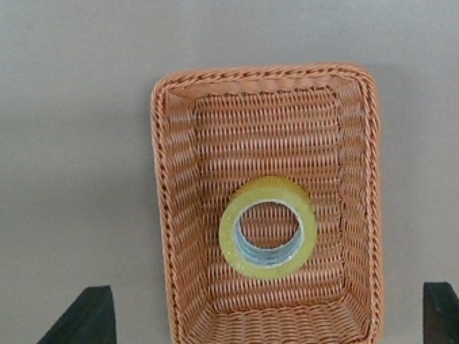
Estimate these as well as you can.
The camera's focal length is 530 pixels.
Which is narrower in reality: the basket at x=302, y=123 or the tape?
The tape.

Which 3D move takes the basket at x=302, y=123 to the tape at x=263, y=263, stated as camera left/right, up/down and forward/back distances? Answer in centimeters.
4.6 cm to the left / 16.3 cm down / 0.8 cm back.

